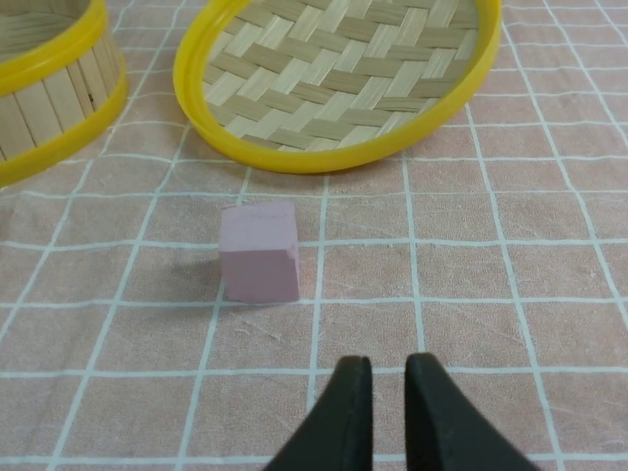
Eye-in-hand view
Point to the pink cube, then give the depth in centimeters.
Answer: 259,252, 26.5 cm
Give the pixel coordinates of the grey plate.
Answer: No grey plate visible
